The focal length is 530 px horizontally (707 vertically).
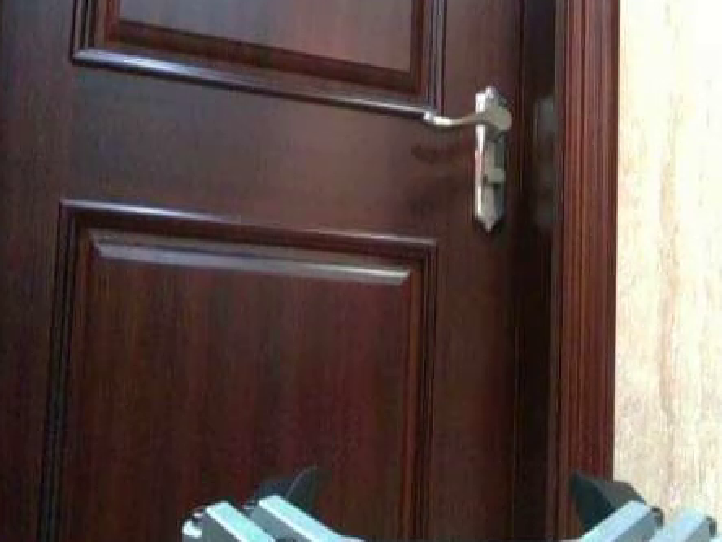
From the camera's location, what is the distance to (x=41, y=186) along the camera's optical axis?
25.98 inches

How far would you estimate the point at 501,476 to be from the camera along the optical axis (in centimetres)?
67.8

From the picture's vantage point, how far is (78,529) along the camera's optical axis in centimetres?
62.6

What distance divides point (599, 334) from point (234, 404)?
0.438m

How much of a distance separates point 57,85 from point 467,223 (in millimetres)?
512

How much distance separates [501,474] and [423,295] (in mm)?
206

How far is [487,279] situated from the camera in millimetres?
701

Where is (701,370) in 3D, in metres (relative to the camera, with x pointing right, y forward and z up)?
(0.427, 0.617, -0.092)

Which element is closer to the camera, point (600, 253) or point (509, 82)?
point (600, 253)

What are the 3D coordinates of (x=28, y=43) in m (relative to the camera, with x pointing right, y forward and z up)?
(-0.386, 0.678, 0.199)

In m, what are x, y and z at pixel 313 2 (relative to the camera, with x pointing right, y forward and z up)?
(-0.059, 0.720, 0.263)

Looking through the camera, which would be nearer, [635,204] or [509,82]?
[635,204]

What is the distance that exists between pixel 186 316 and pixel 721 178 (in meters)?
0.686

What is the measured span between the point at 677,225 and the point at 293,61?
1.680ft

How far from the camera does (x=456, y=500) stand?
0.671m

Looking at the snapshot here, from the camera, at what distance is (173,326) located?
2.161 feet

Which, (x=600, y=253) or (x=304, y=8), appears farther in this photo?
(x=304, y=8)

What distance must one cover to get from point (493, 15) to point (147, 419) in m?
0.598

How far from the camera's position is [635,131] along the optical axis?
635mm

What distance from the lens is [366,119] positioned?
706 millimetres

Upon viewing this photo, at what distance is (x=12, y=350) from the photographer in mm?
635
